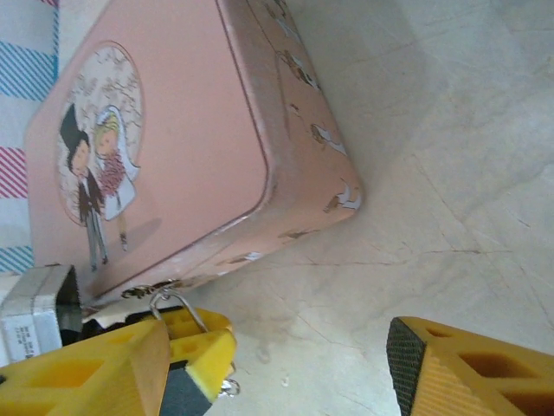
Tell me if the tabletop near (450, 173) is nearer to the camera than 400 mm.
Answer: Yes
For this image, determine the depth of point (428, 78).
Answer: 176 mm
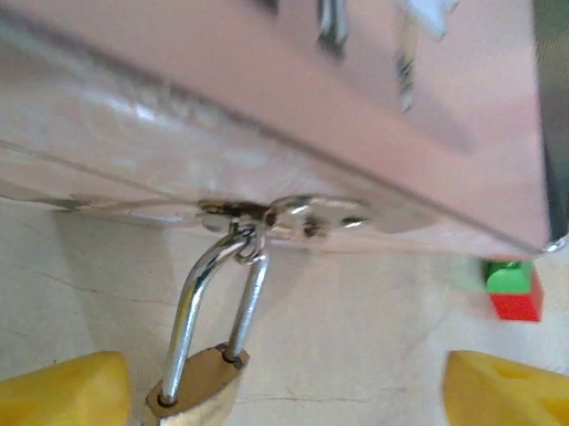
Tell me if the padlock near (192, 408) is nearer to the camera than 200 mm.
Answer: Yes
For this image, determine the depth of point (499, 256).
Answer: 139 mm
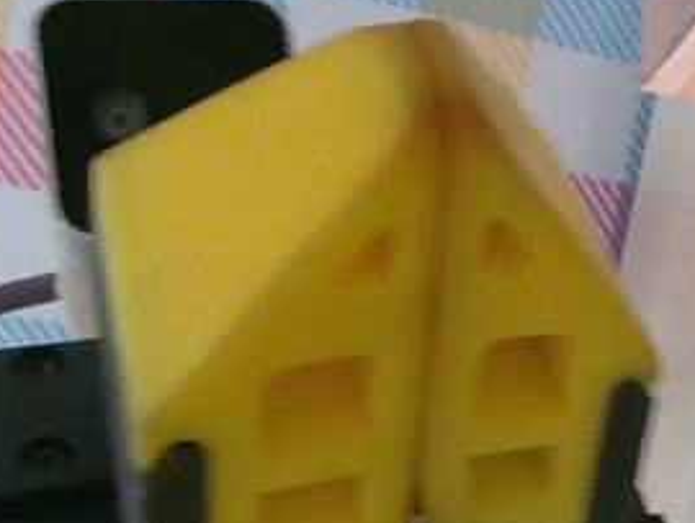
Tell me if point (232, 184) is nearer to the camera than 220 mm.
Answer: Yes
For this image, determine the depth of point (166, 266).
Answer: 88 mm
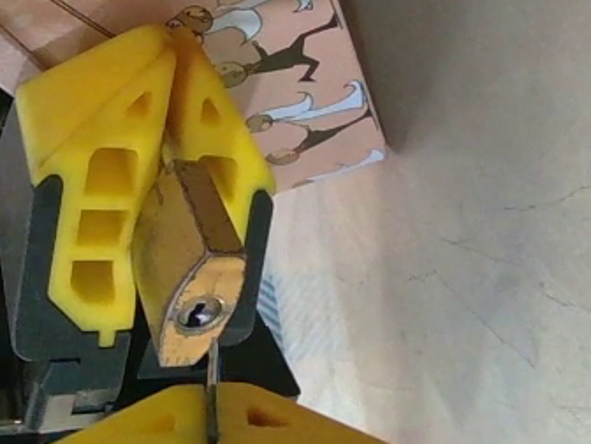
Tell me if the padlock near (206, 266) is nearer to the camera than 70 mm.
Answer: No
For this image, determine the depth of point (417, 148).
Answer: 246 mm
